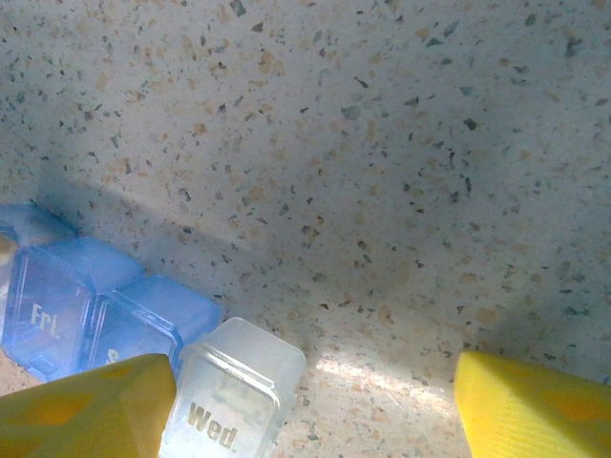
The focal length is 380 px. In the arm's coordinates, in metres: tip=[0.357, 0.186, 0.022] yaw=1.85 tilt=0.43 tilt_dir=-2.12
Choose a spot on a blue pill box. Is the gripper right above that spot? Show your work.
Blue pill box: pixel (58, 279)
Going straight down, the gripper lands at: (324, 350)
Gap right in the image ≈ -0.072 m
Gap up in the image ≈ 0.021 m
Image right, in the arm's axes = (cos(yaw), sin(yaw)) = (cos(1.85), sin(1.85)) = (-0.276, 0.961)
Image up, in the arm's axes = (-sin(yaw), cos(yaw)) = (-0.961, -0.276)
Move = gap right * image right + gap up * image up = -0.072 * (-0.276, 0.961) + 0.021 * (-0.961, -0.276) = (0.000, -0.075) m
Target = tip + move = (0.357, 0.186) + (0.000, -0.075) = (0.357, 0.111) m
Distance to move = sqrt(0.000^2 + (-0.075)^2) = 0.075 m
Lined up (within 0.02 m)? 0.075 >= 0.02, so no
